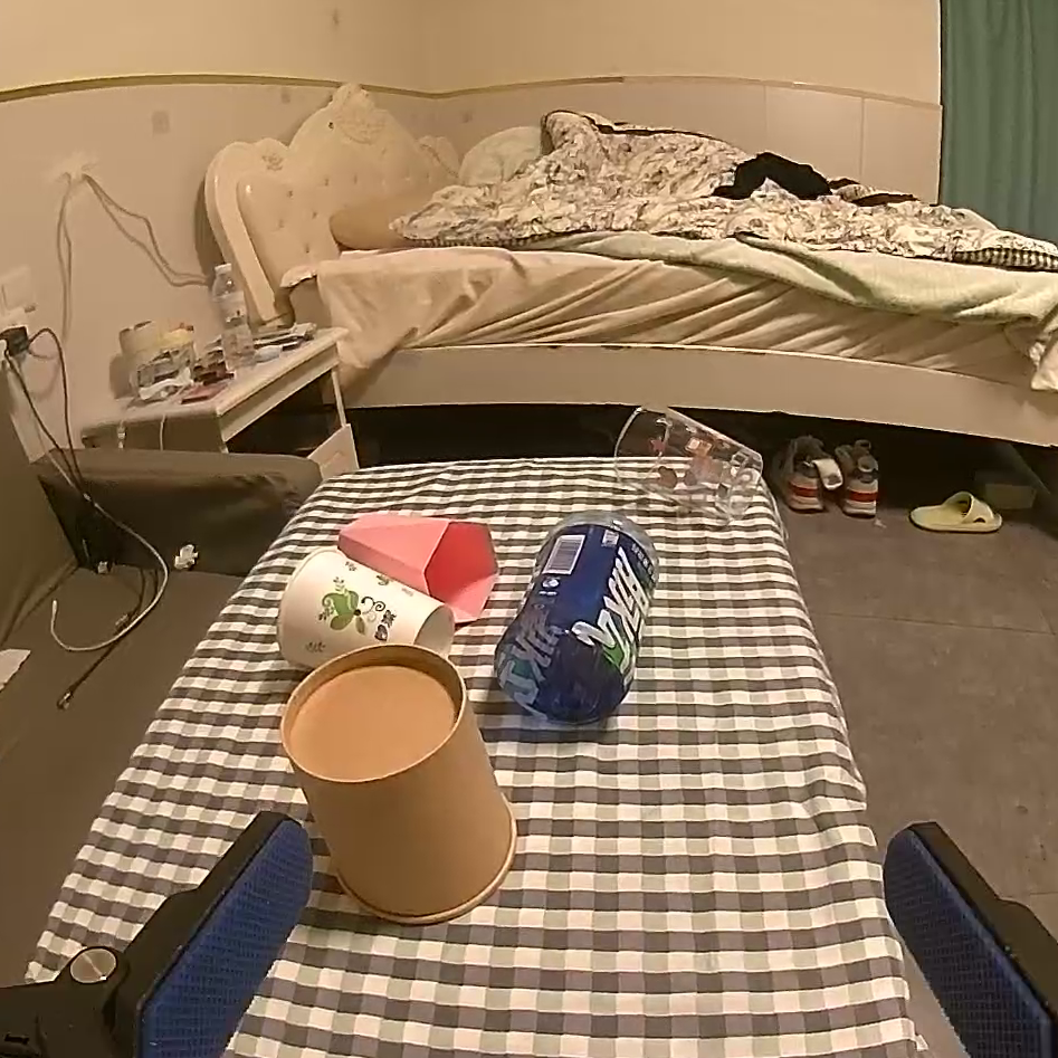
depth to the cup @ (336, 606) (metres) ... 0.344
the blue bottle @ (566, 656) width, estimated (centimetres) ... 5.9
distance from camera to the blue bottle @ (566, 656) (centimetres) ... 32.0
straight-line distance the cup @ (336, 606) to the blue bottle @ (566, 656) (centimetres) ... 12.7
